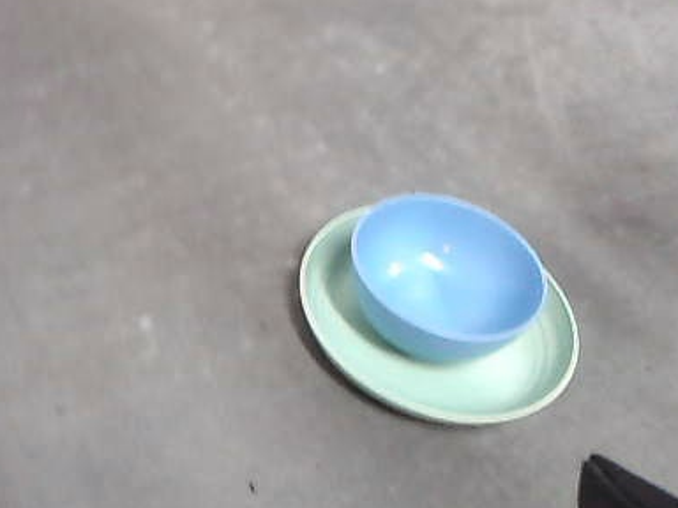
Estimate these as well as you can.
1. Where along the depth axis is the point at (142, 152), counting from the camera? Give it in inches. Number only.
25.6
2. Quick one: depth of the point at (135, 395)? Give it in inches. Number only.
18.9
3. Give the depth of the point at (133, 351) relative to the camera. Give it in inches. Number only.
19.8
4. Find the depth of the point at (214, 281). Give it in inches. Number only.
22.2
5. Depth estimate for the point at (618, 219), please. Give it in inches. Number only.
28.7
